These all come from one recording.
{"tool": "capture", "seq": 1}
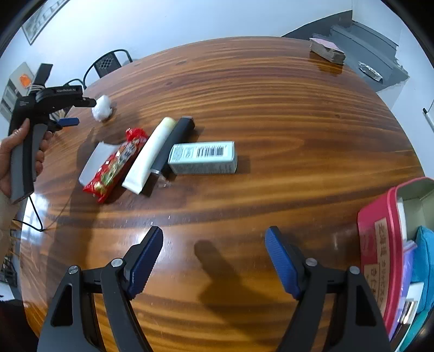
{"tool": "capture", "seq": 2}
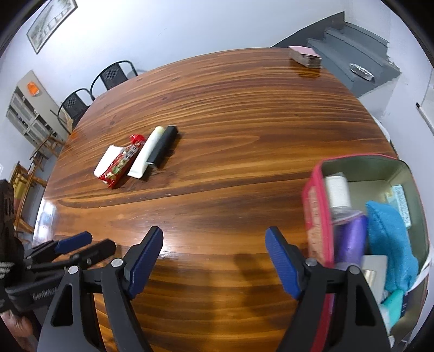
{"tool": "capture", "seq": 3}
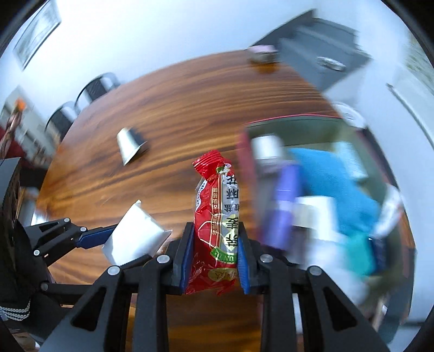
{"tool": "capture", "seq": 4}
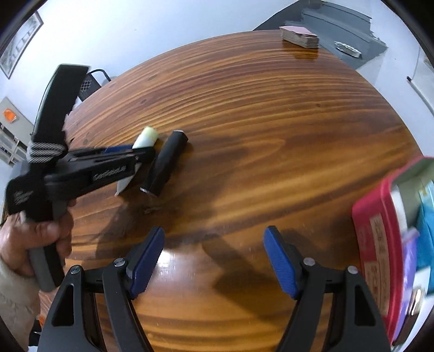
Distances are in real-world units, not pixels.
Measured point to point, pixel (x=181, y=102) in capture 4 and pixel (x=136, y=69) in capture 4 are 0.369 metres apart.
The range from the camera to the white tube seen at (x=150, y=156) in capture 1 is 0.179 metres.
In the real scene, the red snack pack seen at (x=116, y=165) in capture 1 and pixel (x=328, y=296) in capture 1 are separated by 0.268 metres, point to point.
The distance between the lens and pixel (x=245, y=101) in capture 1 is 0.220 metres.
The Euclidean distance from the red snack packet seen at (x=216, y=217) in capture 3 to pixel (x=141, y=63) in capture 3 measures 2.063 metres.
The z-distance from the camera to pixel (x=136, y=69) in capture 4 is 0.416 metres.
